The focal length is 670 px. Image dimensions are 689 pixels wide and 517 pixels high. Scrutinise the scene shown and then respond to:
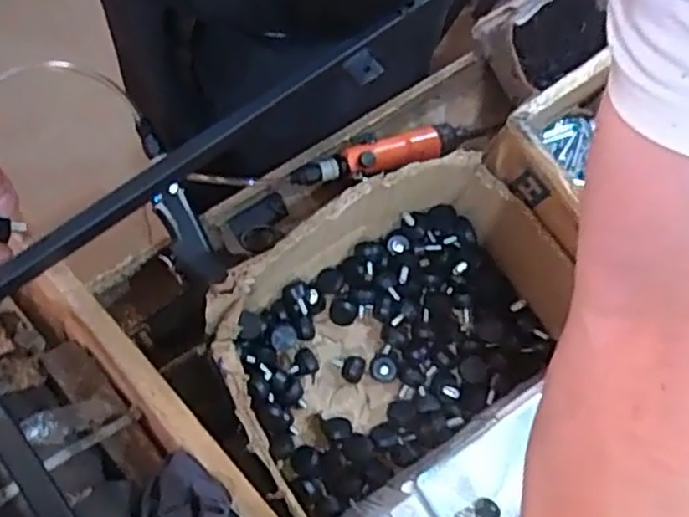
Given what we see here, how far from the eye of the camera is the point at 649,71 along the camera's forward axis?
0.286 meters

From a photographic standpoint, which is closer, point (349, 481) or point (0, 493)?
point (0, 493)

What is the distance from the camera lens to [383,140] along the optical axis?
0.805 meters

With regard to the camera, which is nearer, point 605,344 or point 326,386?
point 605,344

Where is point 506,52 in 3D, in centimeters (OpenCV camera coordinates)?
(18.2, -23.9, 80.5)

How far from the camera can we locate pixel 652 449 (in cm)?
33.6

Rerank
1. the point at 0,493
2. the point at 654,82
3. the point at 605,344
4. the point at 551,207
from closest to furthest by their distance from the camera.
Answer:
the point at 654,82 → the point at 605,344 → the point at 0,493 → the point at 551,207

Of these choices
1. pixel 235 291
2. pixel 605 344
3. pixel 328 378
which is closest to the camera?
pixel 605 344

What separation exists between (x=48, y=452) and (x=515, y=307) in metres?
0.487

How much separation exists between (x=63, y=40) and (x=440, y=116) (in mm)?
1135

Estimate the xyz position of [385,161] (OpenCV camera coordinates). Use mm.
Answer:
(45, -116, 805)

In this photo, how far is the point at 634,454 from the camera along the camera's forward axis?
34.1cm

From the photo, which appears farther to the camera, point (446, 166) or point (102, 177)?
point (102, 177)

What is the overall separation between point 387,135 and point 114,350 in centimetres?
44.0

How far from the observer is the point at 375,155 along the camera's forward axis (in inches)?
31.45

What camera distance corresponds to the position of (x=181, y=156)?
514 millimetres

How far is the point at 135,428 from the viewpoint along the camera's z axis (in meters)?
0.536

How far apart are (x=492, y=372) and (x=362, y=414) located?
0.142 metres

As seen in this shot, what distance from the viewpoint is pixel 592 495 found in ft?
1.171

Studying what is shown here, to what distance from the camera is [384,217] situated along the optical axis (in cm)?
72.0

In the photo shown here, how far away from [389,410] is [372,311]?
0.334 ft

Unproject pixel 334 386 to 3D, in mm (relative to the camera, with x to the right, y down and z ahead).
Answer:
(-13, 132, 702)

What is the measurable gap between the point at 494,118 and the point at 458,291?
0.261 metres
